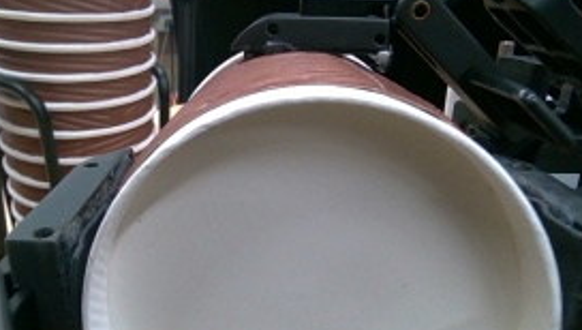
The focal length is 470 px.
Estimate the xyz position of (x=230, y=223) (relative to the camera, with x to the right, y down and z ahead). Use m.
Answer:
(-0.009, 0.009, 0.069)

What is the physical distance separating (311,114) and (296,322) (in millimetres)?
32

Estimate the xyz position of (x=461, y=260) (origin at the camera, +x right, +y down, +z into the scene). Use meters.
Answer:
(0.025, 0.014, 0.072)

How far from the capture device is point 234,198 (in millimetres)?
68

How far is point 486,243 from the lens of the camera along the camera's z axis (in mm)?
72

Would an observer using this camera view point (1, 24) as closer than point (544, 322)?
No

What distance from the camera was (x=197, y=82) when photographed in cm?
161.4

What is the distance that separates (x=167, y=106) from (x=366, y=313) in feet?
0.752

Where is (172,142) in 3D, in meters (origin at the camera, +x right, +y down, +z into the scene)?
(-0.017, -0.003, 0.064)

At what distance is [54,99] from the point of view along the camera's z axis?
0.703ft

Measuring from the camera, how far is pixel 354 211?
0.070 m

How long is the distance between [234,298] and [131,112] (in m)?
0.193

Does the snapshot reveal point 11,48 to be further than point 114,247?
Yes

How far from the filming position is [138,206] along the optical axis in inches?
2.68

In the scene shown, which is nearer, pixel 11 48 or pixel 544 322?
pixel 544 322

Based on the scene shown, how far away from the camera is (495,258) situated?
7.2cm

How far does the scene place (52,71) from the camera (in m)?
0.210

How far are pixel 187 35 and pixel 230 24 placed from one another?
0.498 feet

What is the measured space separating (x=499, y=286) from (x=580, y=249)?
1.3 cm

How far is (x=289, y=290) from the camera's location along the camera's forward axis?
0.071 meters

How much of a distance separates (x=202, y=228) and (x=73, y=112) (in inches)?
7.09
